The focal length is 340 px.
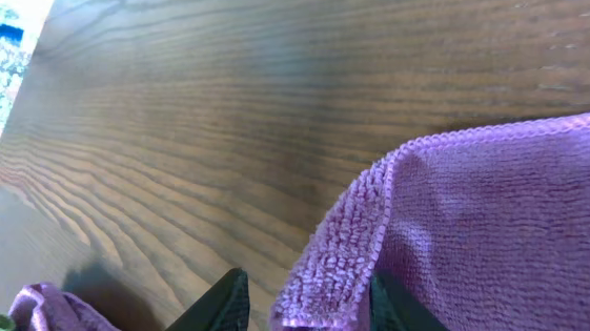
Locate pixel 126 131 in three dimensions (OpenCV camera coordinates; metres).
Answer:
(-0.144, -0.029, 0.297)

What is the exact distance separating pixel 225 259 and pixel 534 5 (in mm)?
175

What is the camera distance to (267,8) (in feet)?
0.71

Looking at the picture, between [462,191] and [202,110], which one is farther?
[202,110]

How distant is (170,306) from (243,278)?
0.443ft

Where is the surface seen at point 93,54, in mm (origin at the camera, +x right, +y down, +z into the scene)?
(-239, -132, 410)

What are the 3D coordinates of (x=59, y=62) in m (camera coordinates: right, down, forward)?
(-0.334, -0.146, 0.493)

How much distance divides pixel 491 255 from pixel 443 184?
0.092 feet

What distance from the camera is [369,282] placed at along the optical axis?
0.09m

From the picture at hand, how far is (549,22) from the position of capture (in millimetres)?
114

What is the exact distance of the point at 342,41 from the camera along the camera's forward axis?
17.1cm

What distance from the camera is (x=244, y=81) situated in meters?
0.21

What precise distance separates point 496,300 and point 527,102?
66 millimetres

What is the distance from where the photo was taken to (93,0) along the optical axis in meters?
0.47

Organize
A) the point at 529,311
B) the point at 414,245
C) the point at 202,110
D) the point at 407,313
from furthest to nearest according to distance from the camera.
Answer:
the point at 202,110
the point at 414,245
the point at 529,311
the point at 407,313

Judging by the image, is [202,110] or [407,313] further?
[202,110]

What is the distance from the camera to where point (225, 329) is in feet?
0.24

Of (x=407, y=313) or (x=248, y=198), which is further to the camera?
(x=248, y=198)

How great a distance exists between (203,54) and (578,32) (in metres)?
0.22

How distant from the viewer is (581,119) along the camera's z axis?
0.327 ft

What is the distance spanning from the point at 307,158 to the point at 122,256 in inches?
6.64

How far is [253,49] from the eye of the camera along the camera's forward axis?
215 mm

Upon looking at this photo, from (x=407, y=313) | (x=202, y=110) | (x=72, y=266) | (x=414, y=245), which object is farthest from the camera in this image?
(x=72, y=266)
